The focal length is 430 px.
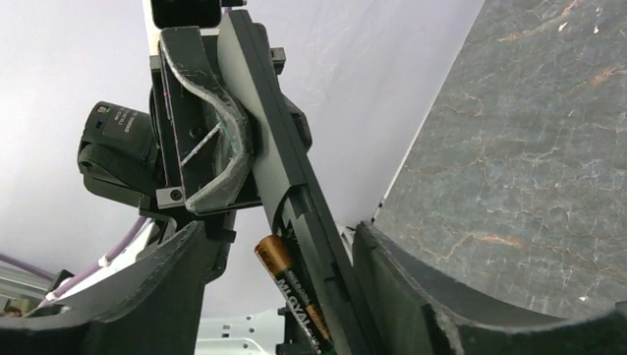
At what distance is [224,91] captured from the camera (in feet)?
0.592

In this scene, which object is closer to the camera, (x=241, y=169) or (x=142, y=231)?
(x=241, y=169)

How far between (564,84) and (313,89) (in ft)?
1.201

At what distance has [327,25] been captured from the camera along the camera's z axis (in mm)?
670

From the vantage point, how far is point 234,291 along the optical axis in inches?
31.09

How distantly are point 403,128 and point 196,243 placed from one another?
0.660 metres

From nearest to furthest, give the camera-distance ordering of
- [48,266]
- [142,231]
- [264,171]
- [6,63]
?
[264,171] < [142,231] < [6,63] < [48,266]

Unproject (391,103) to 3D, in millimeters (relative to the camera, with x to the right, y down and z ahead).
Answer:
(131, -125, 731)

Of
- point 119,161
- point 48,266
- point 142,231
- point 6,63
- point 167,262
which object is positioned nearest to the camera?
point 167,262

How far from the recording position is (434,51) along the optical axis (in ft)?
2.342

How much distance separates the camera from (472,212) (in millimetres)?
494

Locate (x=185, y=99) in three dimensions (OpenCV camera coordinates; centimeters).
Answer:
(-6.7, -4.1, 21.9)

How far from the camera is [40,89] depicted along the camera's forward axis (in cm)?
62.1

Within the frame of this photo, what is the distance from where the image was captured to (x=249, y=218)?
0.747m

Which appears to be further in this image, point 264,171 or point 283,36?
point 283,36

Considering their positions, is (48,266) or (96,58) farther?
(48,266)

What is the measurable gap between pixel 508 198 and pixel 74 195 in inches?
25.37

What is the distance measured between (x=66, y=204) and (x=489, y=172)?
64.5 centimetres

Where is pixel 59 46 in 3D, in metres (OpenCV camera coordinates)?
(-0.379, -0.195, 0.606)

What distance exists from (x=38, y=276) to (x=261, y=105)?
76.6cm

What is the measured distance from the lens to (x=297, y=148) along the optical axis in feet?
0.446

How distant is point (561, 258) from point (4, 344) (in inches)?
16.17

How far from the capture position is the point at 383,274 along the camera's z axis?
0.105m
